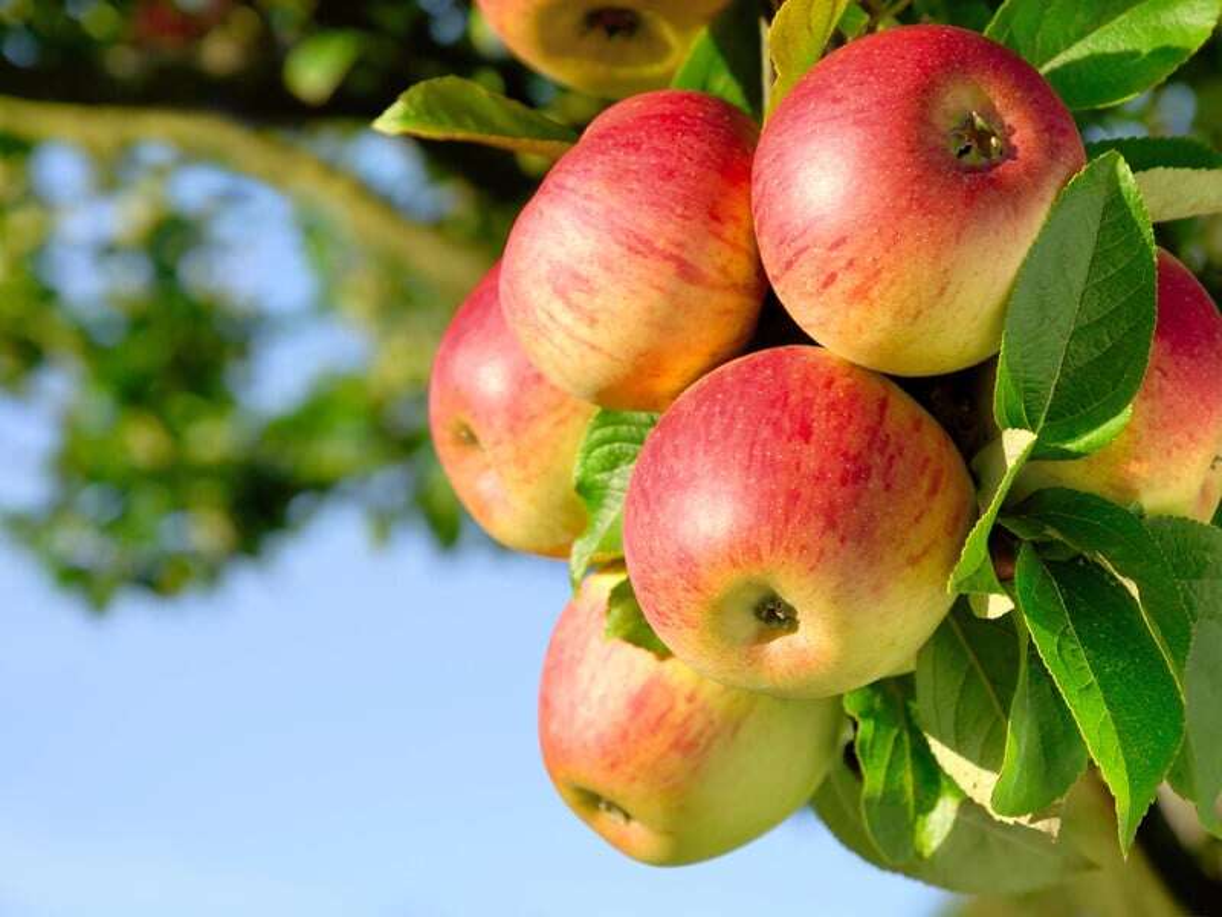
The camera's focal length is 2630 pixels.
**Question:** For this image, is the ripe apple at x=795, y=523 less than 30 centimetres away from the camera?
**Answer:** no

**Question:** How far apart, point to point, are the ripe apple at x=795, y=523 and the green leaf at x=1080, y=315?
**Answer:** roughly 7.4 centimetres

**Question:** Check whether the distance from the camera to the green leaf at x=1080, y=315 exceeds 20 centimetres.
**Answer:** yes

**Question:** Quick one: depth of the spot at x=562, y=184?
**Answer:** roughly 59.7 centimetres

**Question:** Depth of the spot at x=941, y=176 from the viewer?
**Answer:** roughly 54.9 centimetres

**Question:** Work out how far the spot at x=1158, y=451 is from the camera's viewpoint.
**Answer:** roughly 57.3 centimetres

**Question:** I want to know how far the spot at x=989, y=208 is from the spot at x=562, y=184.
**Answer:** roughly 10.3 centimetres

